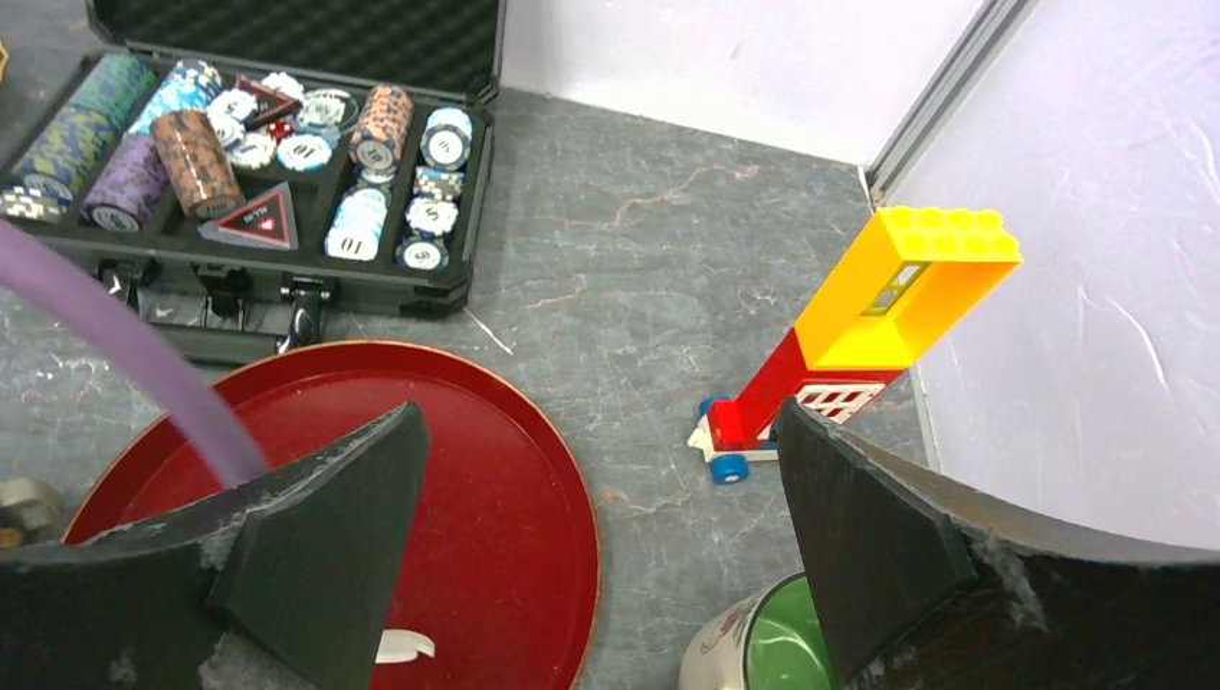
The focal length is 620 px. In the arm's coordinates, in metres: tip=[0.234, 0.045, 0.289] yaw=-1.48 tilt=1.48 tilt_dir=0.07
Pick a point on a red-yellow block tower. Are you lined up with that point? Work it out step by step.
Red-yellow block tower: at (930, 258)
Spot straight below the gripper: (523, 627)
Gap right in the image ≈ 0.155 m
Gap up in the image ≈ 0.116 m
Image right, in the arm's axes = (cos(yaw), sin(yaw)) = (cos(-1.48), sin(-1.48)) = (0.091, -0.996)
Image up, in the arm's axes = (-sin(yaw), cos(yaw)) = (0.996, 0.091)
Move = gap right · image right + gap up · image up = 0.155 · (0.091, -0.996) + 0.116 · (0.996, 0.091) = (0.130, -0.144) m
Target = tip + move = (0.234, 0.045) + (0.130, -0.144) = (0.364, -0.099) m
Distance to move = √(0.130² + (-0.144)²) = 0.194 m
Lined up (within 0.02 m)? 0.194 ≥ 0.02, so no
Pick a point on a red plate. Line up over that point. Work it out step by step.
Red plate: at (501, 568)
Spot straight below the gripper: (523, 627)
Gap right in the image ≈ -0.017 m
Gap up in the image ≈ 0.035 m
Image right, in the arm's axes = (cos(yaw), sin(yaw)) = (cos(-1.48), sin(-1.48)) = (0.091, -0.996)
Image up, in the arm's axes = (-sin(yaw), cos(yaw)) = (0.996, 0.091)
Move = gap right · image right + gap up · image up = -0.017 · (0.091, -0.996) + 0.035 · (0.996, 0.091) = (0.033, 0.020) m
Target = tip + move = (0.234, 0.045) + (0.033, 0.020) = (0.267, 0.065) m
Distance to move = √(0.033² + 0.020²) = 0.039 m
Lined up before moving (within 0.02 m)? 0.039 ≥ 0.02, so no
